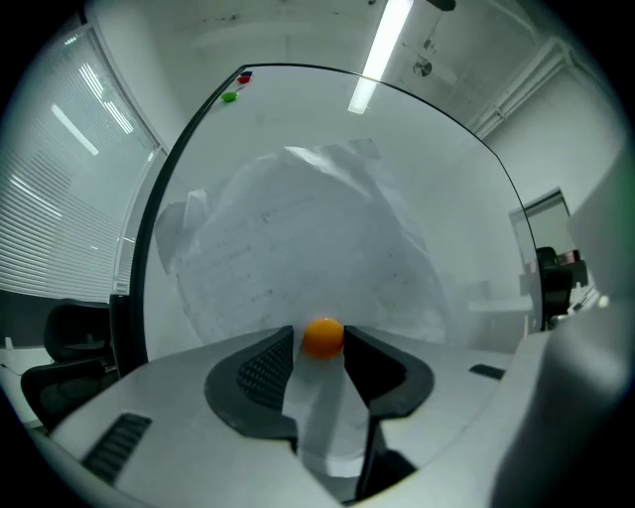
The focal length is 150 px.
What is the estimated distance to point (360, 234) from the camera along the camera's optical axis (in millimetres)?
124

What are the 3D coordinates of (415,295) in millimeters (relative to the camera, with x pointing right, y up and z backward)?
(90, -38, -122)

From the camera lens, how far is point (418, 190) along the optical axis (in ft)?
0.52

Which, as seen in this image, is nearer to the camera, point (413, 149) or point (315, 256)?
point (315, 256)

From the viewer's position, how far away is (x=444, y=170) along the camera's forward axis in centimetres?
18.8

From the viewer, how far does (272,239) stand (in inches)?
4.26

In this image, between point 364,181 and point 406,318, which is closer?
point 406,318

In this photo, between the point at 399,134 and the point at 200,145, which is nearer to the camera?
the point at 200,145

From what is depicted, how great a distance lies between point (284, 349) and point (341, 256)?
7.9cm

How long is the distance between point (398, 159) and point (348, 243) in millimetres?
152

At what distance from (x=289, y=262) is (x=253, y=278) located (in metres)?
0.03

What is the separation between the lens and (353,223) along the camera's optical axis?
0.12 metres

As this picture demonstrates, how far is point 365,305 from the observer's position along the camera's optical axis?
0.372 feet

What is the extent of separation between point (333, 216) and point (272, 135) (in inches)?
5.13

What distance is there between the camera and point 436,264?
0.14m

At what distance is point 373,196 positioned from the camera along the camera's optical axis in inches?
5.39

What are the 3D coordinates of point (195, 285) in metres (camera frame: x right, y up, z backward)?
(-0.093, -0.024, -0.095)

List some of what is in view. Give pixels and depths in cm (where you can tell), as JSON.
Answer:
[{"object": "red magnet", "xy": [245, 77]}, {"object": "paper", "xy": [297, 229], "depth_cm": 11.3}]
